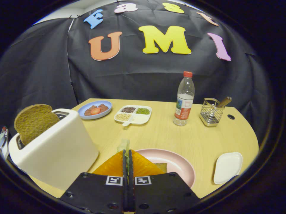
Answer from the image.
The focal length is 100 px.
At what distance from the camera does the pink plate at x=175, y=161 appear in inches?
7.6 inches
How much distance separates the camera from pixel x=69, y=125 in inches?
5.3 inches
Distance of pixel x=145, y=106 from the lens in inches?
19.9 inches
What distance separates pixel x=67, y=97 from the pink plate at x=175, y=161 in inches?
39.6 inches
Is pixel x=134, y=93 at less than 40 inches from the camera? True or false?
true
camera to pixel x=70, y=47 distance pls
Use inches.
21.5 inches
